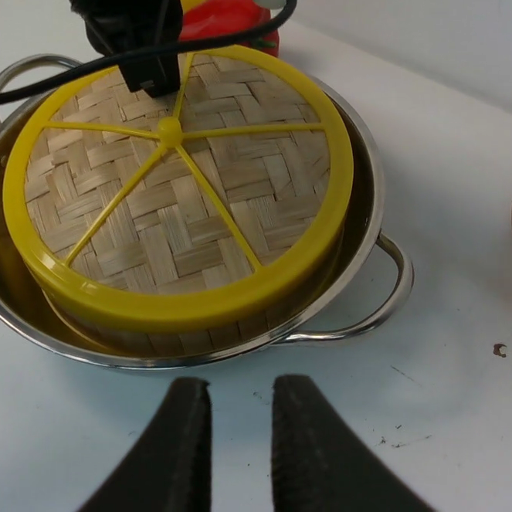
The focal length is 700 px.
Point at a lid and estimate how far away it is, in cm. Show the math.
Position in the image: (175, 194)
Edge pixels: (8, 228), (351, 160)
Apparent span = √((351 - 8)² + (228 - 160)²) = 350 px
Physical span ≈ 21.9 cm
Distance from the camera = focal length × physical span / apparent span = 700 × 21.9 / 350 = 43.8 cm
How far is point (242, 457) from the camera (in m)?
0.43
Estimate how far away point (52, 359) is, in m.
0.48
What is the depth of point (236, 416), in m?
0.44
